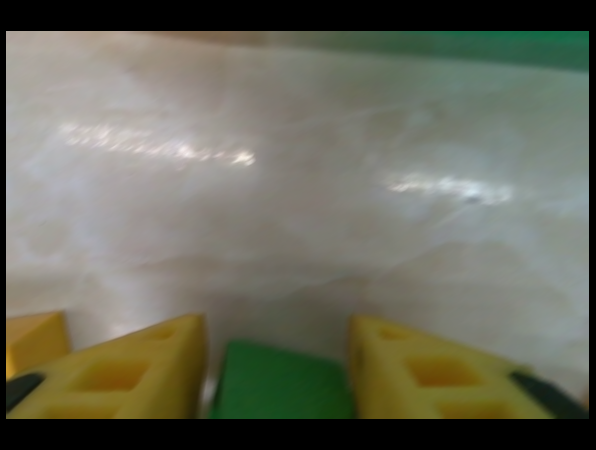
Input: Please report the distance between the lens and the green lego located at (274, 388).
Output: about 77 millimeters
